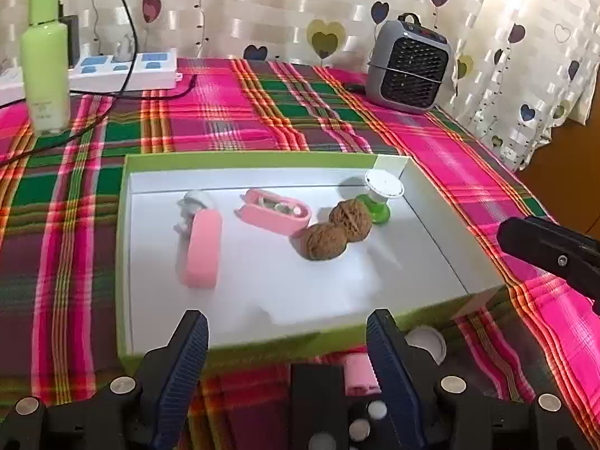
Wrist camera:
Prompt: longest dimension the pink clip at (279, 214)
Answer in a sentence.
Response: I'd guess 0.044 m.

Prompt: need width of the pink clip at (279, 214)
Answer in a sentence.
Response: It's about 0.026 m across.

Prompt: How far is the pink clip at (279, 214) from me, looking through this camera? Tell me briefly.
Response: Depth: 0.232 m.

